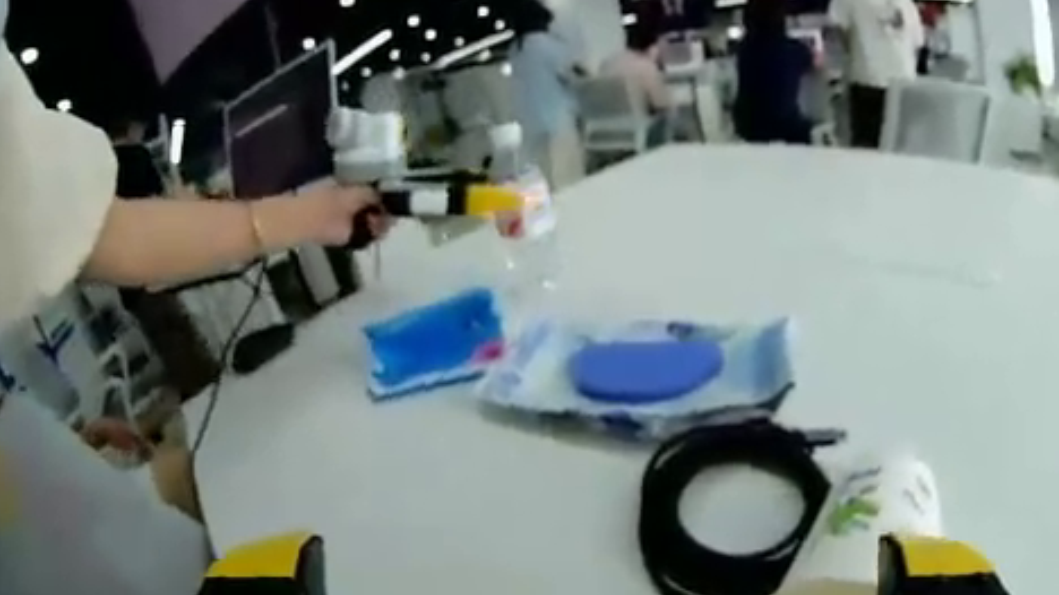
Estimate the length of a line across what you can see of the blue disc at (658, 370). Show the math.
Actual size ~ 10.3 cm
Edge pixels: (571, 374), (720, 368)
Size in pixels = sqrt((720 - 571)**2 + (374 - 368)**2) = 149 px
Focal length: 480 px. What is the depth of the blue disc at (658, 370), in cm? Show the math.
Distance = focal length * actual size / size in pixels = 480 * 10.3 / 149 = 33.2 cm
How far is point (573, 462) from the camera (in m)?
0.28
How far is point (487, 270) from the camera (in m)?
0.60
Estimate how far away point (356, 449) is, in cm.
32.5
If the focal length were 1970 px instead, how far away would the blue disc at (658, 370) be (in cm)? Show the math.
Distance = focal length * actual size / size in pixels = 1970 * 10.3 / 149 = 136.2 cm
